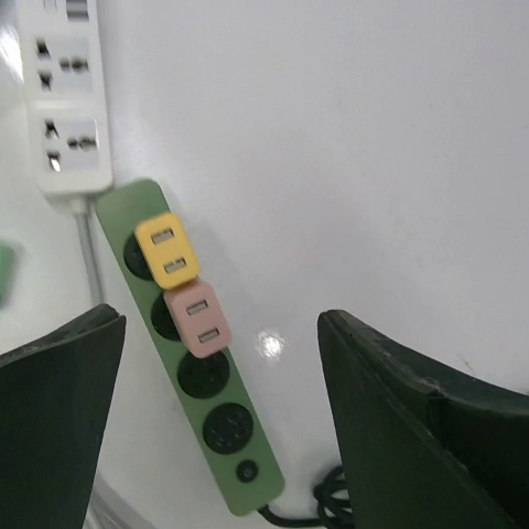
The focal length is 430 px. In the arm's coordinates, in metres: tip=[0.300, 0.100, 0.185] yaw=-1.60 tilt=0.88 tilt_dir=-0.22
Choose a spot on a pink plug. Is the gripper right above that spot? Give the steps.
Pink plug: at (198, 320)
Where the gripper would land: (184, 292)
Offset right in the picture ≈ 0.008 m
Offset up in the picture ≈ -0.016 m
Picture right, in the arm's axes = (cos(yaw), sin(yaw)) = (cos(-1.60), sin(-1.60)) = (-0.029, -1.000)
Picture up, in the arm's axes = (-sin(yaw), cos(yaw)) = (1.000, -0.029)
Move = offset right × picture right + offset up × picture up = 0.008 × (-0.029, -1.000) + (-0.016) × (1.000, -0.029) = (-0.016, -0.008) m
New position = tip + move = (0.300, 0.100) + (-0.016, -0.008) = (0.284, 0.092) m
Distance to move = √((-0.016)² + (-0.008)²) = 0.018 m
Lined up (within 0.02 m)? 0.018 < 0.02, so yes
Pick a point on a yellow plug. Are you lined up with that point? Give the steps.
Yellow plug: at (166, 249)
Where the gripper would land: (184, 292)
Offset right in the picture ≈ -0.010 m
Offset up in the picture ≈ 0.025 m
Picture right, in the arm's axes = (cos(yaw), sin(yaw)) = (cos(-1.60), sin(-1.60)) = (-0.029, -1.000)
Picture up, in the arm's axes = (-sin(yaw), cos(yaw)) = (1.000, -0.029)
Move = offset right × picture right + offset up × picture up = -0.010 × (-0.029, -1.000) + 0.025 × (1.000, -0.029) = (0.025, 0.009) m
New position = tip + move = (0.300, 0.100) + (0.025, 0.009) = (0.325, 0.109) m
Distance to move = √(0.025² + 0.009²) = 0.027 m
Lined up (within 0.02 m)? 0.027 ≥ 0.02, so no
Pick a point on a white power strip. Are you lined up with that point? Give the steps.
White power strip: at (66, 99)
Where the gripper would land: (184, 292)
Offset right in the picture ≈ -0.068 m
Offset up in the picture ≈ 0.118 m
Picture right, in the arm's axes = (cos(yaw), sin(yaw)) = (cos(-1.60), sin(-1.60)) = (-0.029, -1.000)
Picture up, in the arm's axes = (-sin(yaw), cos(yaw)) = (1.000, -0.029)
Move = offset right × picture right + offset up × picture up = -0.068 × (-0.029, -1.000) + 0.118 × (1.000, -0.029) = (0.120, 0.065) m
New position = tip + move = (0.300, 0.100) + (0.120, 0.065) = (0.420, 0.165) m
Distance to move = √(0.120² + 0.065²) = 0.136 m
Lined up (within 0.02 m)? 0.136 ≥ 0.02, so no
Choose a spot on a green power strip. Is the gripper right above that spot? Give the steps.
Green power strip: at (222, 433)
Where the gripper would land: (184, 292)
Offset right in the picture ≈ 0.033 m
Offset up in the picture ≈ -0.103 m
Picture right, in the arm's axes = (cos(yaw), sin(yaw)) = (cos(-1.60), sin(-1.60)) = (-0.029, -1.000)
Picture up, in the arm's axes = (-sin(yaw), cos(yaw)) = (1.000, -0.029)
Move = offset right × picture right + offset up × picture up = 0.033 × (-0.029, -1.000) + (-0.103) × (1.000, -0.029) = (-0.104, -0.030) m
New position = tip + move = (0.300, 0.100) + (-0.104, -0.030) = (0.196, 0.070) m
Distance to move = √((-0.104)² + (-0.030)²) = 0.108 m
Lined up (within 0.02 m)? 0.108 ≥ 0.02, so no
